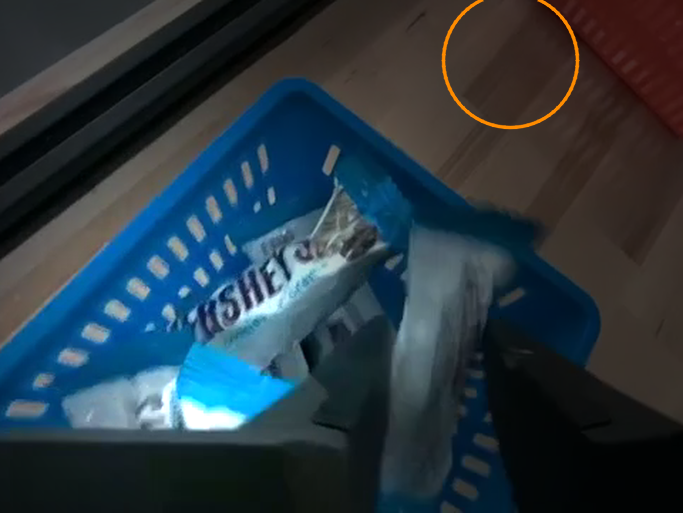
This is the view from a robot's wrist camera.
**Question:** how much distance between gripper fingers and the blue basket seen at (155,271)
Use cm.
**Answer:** 7.4 cm

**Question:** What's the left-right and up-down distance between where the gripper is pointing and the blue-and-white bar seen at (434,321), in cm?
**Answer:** left: 0.2 cm; up: 0.6 cm

